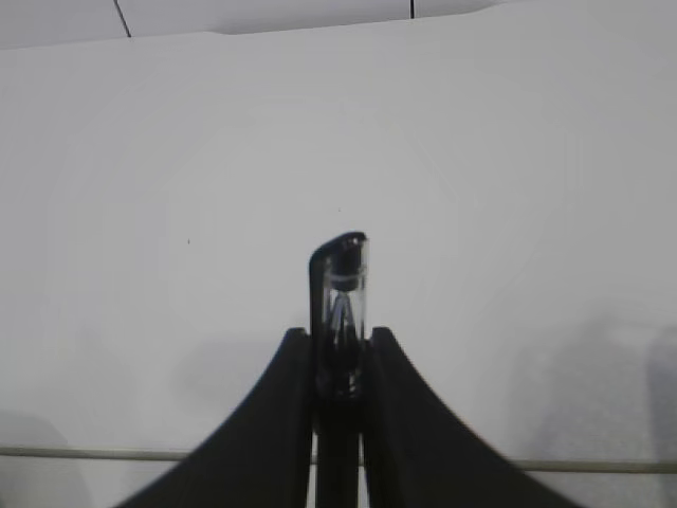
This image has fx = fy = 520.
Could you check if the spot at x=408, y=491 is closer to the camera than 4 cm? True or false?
False
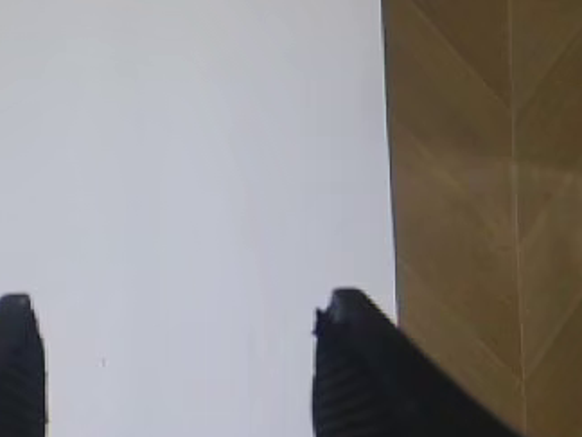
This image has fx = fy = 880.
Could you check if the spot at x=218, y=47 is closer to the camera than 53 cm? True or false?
True
